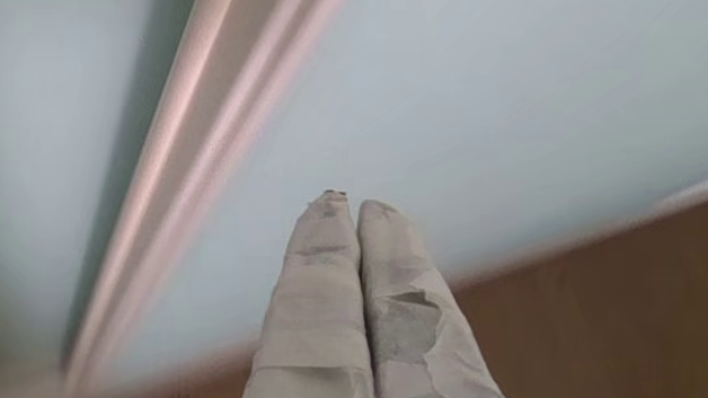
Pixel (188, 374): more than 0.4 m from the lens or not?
Yes

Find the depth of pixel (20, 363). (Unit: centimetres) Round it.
It's about 65 cm away.

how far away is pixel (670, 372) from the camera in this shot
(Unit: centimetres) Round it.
It's roughly 117 cm from the lens.

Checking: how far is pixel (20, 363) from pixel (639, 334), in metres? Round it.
Around 0.92 m.

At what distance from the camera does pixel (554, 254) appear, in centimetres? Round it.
Its depth is about 116 cm.

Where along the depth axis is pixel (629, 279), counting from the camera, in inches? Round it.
47 in or so.

